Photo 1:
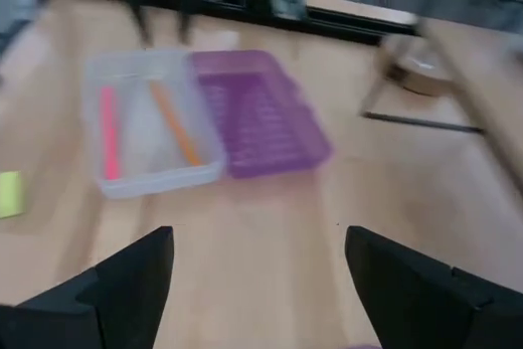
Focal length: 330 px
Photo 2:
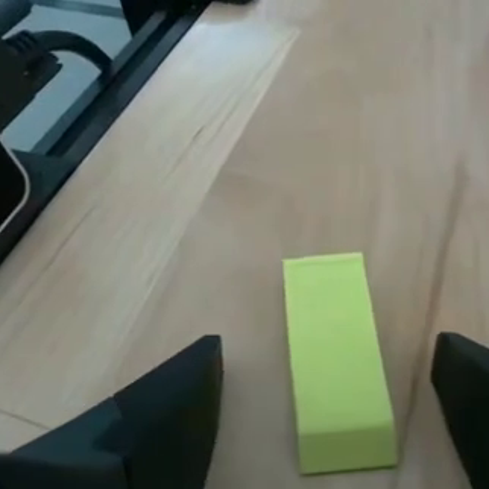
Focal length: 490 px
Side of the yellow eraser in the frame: right.
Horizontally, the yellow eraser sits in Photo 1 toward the left.
